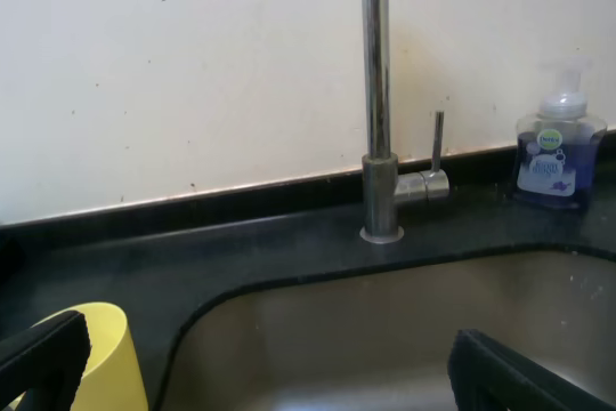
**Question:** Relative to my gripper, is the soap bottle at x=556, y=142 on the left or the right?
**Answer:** Right.

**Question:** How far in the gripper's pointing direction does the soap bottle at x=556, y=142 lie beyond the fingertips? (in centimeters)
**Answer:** 31.9 cm.

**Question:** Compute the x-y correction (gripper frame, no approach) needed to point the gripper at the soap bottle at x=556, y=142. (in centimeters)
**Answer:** Right: 30.1 cm, then down: 4.8 cm.

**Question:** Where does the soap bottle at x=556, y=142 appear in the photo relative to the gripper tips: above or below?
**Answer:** Above.

